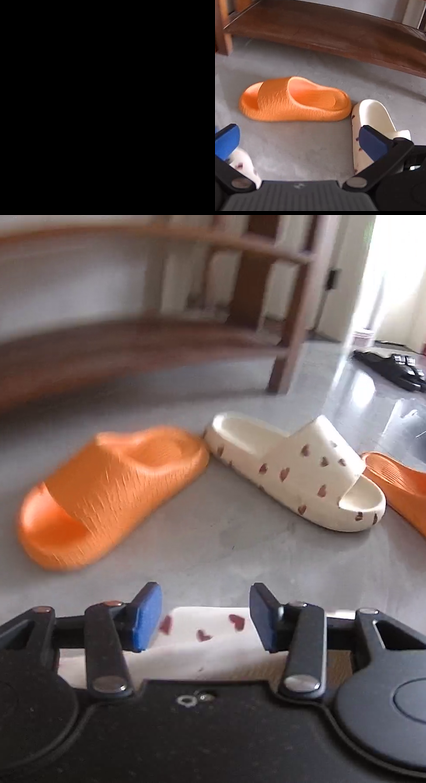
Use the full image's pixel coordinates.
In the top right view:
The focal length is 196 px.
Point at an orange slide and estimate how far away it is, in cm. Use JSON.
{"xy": [295, 102], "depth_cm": 38.1}
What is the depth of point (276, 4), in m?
0.645
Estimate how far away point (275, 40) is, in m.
0.487
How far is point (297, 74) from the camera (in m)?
0.524
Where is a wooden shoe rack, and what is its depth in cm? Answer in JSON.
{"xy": [329, 29], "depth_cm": 52.6}
